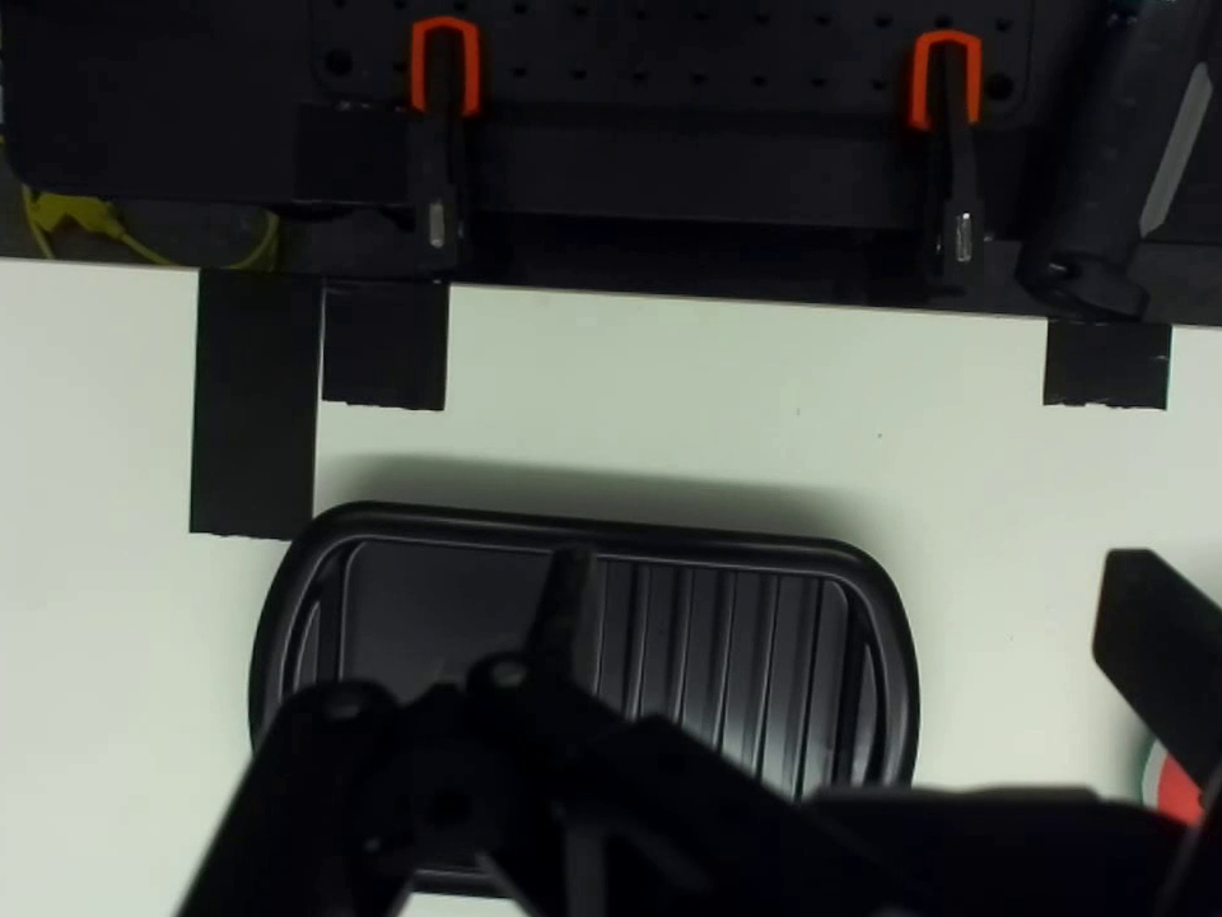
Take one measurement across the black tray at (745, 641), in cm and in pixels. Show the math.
Actual span ≈ 25.2 cm
Edge pixels: (263, 614), (916, 679)
Span in the image = √((916 − 263)² + (679 − 614)²) = 656 px
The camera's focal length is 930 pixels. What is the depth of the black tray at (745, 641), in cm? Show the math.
Distance from the camera = focal length × actual span / span in the image = 930 × 25.2 / 656 = 35.7 cm
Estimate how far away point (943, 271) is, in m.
0.370
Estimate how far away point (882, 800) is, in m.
0.097
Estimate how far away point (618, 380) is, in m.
0.375
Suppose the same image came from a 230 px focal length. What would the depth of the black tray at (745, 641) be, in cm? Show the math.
Distance from the camera = focal length × actual span / span in the image = 230 × 25.2 / 656 = 8.8 cm
